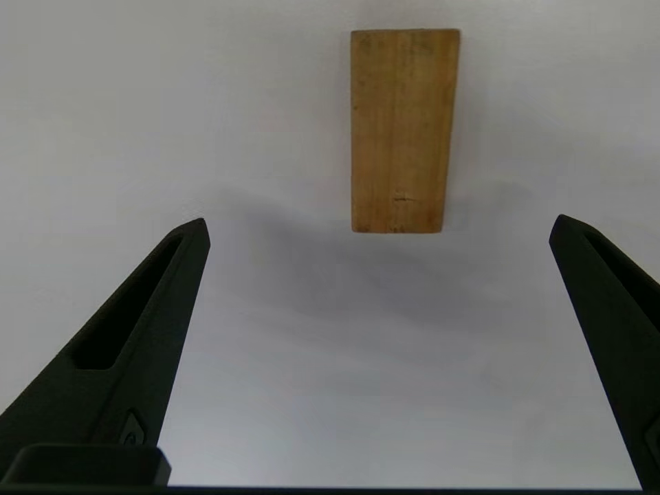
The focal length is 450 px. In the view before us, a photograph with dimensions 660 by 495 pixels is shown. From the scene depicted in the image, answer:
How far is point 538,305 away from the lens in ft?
0.67

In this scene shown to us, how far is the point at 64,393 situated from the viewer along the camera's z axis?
0.238 feet

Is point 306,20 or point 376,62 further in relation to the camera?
point 306,20

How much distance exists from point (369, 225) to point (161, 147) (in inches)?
3.85

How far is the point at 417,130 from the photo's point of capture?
0.410 feet

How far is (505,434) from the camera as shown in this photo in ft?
0.79

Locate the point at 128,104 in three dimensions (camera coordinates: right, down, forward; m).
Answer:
(-0.079, -0.056, 0.175)

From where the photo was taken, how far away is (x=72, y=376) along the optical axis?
0.07m

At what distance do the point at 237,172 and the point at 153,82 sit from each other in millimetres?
46

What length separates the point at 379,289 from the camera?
0.20m

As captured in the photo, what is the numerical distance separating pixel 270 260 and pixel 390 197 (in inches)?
3.31

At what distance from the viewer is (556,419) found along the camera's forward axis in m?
0.23

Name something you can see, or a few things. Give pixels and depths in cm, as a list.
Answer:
- flat rectangular block (403, 130): 12.6 cm

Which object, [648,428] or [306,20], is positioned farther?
[306,20]

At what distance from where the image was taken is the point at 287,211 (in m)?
0.19

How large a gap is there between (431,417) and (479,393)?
0.097ft

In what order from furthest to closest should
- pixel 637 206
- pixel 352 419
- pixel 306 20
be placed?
pixel 352 419, pixel 637 206, pixel 306 20

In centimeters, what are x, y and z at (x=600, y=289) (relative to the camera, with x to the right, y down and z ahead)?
(6.2, 1.0, 10.1)
